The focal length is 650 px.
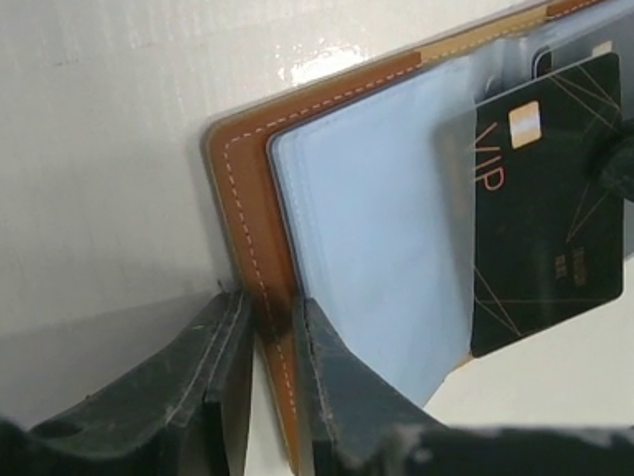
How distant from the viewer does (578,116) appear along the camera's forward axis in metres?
0.174

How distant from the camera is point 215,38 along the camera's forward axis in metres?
0.122

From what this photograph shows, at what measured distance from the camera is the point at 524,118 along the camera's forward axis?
6.55 inches

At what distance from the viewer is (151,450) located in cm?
6.1

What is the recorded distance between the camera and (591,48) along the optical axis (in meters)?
0.175

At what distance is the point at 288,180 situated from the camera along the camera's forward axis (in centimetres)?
13.9

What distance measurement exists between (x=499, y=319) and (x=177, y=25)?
0.416 ft

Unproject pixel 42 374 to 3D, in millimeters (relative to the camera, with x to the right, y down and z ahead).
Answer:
(-56, 28, 127)

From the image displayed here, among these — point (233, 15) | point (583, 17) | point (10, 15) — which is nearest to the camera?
point (10, 15)

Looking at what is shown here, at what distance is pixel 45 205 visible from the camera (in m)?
0.115

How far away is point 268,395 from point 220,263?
0.144 ft

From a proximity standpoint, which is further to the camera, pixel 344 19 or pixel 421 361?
pixel 421 361

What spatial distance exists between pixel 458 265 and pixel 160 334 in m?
0.083

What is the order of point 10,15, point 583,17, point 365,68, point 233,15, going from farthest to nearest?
point 583,17 → point 365,68 → point 233,15 → point 10,15

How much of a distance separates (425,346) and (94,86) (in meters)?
0.114

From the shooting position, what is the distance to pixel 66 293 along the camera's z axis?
123mm

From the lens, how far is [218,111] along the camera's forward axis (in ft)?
0.419

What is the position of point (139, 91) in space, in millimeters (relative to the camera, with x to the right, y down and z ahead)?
(-33, -27, 117)

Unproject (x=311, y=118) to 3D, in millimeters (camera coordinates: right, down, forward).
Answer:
(-2, -26, 138)

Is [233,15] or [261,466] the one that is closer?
[233,15]

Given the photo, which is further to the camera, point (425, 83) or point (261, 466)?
point (261, 466)

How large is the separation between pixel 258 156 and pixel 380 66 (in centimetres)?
3.5

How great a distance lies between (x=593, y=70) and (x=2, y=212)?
0.485ft
